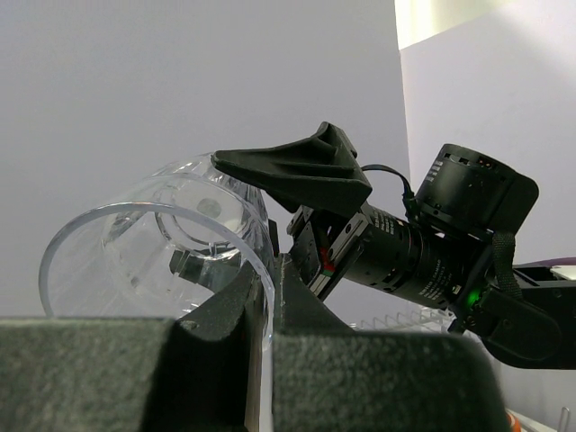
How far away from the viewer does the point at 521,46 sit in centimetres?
70.1

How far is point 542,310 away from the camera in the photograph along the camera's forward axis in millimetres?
234

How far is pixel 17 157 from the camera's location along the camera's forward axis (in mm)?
532

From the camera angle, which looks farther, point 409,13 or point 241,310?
point 409,13

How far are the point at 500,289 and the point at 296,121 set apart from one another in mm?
614

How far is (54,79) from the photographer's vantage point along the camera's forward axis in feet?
1.86

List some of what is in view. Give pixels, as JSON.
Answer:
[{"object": "clear glass tumbler", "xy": [144, 252]}]

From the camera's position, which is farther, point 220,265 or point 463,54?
point 463,54

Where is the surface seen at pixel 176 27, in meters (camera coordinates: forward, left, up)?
(0.660, 0.208, 0.361)

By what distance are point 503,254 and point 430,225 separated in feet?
0.17

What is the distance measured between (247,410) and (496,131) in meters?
0.86

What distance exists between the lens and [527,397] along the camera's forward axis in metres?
0.77

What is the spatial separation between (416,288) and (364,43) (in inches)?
31.12

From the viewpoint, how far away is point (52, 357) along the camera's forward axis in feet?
0.10

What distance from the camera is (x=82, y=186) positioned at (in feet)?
1.86

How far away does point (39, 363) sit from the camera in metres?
0.03

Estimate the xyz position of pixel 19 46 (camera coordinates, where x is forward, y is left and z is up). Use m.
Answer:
(0.544, 0.417, 0.268)

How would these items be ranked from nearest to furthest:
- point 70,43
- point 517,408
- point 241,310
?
point 241,310, point 70,43, point 517,408
